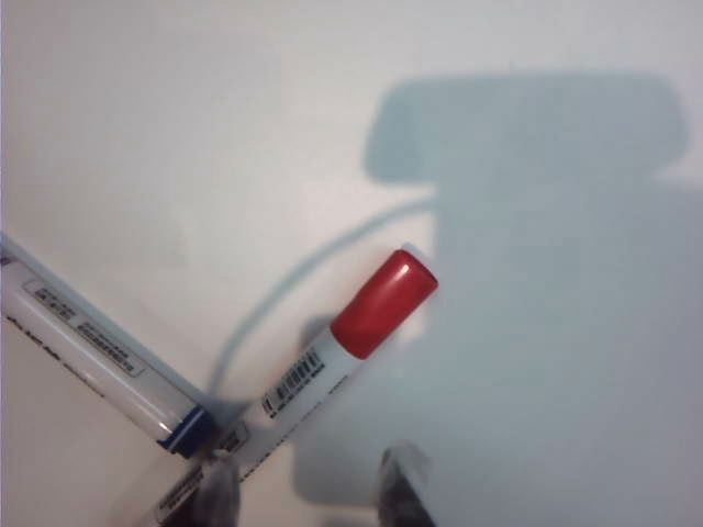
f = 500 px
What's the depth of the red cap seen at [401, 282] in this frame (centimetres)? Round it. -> 14 centimetres
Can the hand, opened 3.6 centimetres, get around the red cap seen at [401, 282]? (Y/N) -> Y
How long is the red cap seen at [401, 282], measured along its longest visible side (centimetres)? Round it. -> 3 centimetres
